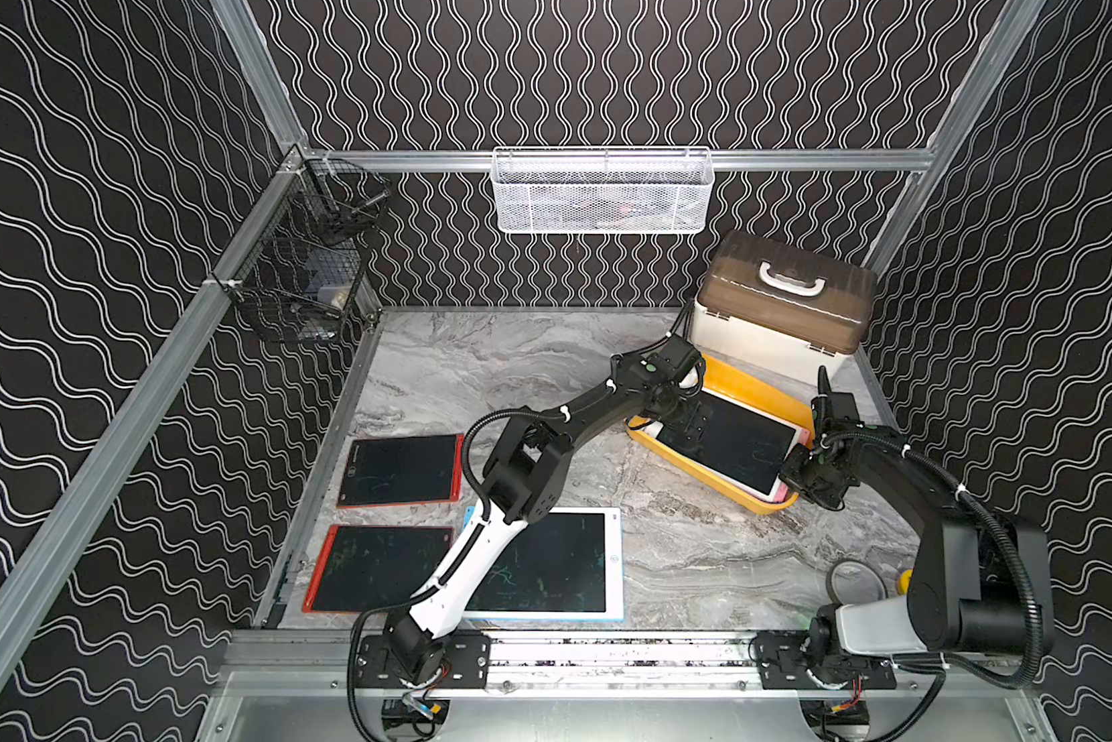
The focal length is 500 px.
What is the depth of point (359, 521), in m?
0.902
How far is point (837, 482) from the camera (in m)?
0.743
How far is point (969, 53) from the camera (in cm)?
82.0
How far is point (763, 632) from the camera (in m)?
0.790
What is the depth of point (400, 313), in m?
1.231
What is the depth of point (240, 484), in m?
0.799
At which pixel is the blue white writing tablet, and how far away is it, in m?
(569, 564), 0.855 m
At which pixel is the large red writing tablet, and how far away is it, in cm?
(358, 568), 85.2 cm
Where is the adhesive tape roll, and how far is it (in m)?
(849, 580), 0.835 m
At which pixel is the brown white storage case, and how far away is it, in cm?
(784, 310), 99.2 cm
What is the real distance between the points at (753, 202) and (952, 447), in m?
0.601
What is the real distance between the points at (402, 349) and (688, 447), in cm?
67.9
